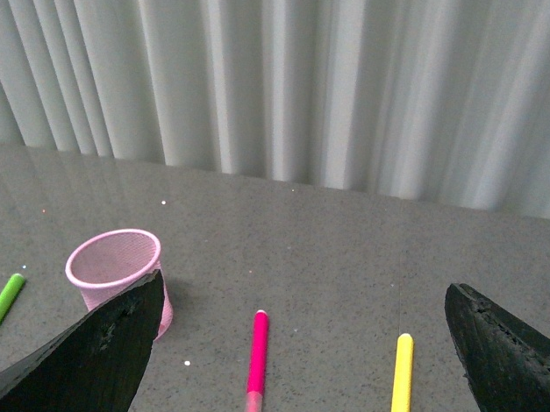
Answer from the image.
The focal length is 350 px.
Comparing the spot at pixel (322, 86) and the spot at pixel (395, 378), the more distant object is the spot at pixel (322, 86).
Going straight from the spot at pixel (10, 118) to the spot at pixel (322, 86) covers 77 cm.
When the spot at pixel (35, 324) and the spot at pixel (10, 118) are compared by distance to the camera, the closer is the spot at pixel (35, 324).
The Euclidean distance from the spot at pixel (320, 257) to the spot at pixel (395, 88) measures 32 cm.
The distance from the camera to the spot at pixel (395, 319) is 40 cm.
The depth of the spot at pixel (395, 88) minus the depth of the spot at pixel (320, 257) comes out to 10 cm.
